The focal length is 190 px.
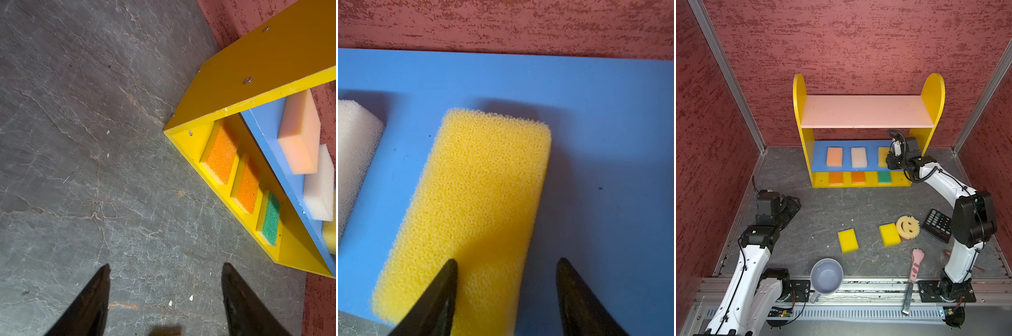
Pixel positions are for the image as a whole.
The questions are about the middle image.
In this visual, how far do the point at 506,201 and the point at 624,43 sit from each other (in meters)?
0.281

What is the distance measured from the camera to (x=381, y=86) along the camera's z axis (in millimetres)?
171

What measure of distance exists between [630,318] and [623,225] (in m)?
0.044

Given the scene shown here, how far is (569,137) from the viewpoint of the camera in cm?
13.6

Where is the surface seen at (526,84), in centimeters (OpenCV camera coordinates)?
(1.7, -6.4, 15.3)

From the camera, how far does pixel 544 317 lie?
0.344 feet

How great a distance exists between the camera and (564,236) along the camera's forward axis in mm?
116

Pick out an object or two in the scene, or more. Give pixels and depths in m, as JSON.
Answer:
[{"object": "yellow sponge", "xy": [480, 179], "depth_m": 0.105}]

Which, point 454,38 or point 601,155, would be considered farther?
point 454,38

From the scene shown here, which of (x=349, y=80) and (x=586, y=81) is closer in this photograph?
(x=586, y=81)

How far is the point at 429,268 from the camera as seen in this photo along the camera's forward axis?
0.094m

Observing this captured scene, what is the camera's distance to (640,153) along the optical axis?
12.7cm

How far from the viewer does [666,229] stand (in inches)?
4.41

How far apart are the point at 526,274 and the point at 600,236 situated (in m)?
0.049

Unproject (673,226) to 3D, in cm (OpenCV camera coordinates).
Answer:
(9.8, 3.2, 11.2)

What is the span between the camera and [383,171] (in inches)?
5.63

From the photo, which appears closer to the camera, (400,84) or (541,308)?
(541,308)

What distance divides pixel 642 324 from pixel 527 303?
0.059m
